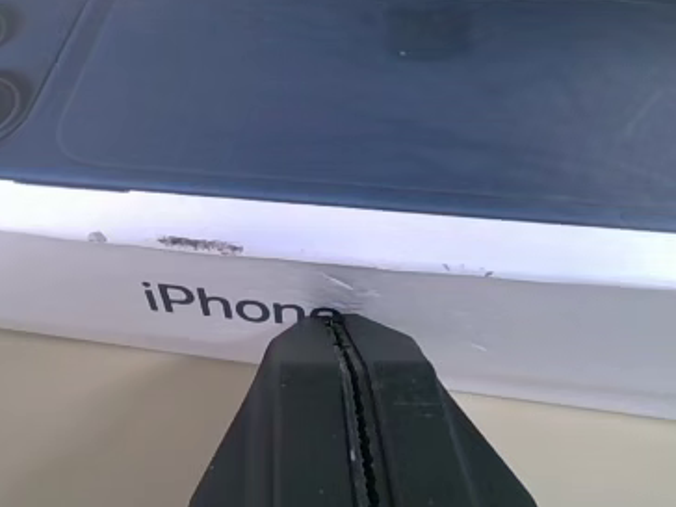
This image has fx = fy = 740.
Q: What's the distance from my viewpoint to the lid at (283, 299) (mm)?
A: 99 millimeters
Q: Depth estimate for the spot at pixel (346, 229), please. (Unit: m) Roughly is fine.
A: 0.09 meters
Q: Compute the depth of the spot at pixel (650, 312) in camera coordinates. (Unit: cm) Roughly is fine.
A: 9 centimeters
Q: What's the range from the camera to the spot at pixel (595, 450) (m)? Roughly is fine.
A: 0.12 meters
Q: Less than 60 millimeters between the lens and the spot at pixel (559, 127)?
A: No
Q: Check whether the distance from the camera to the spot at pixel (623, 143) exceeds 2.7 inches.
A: Yes
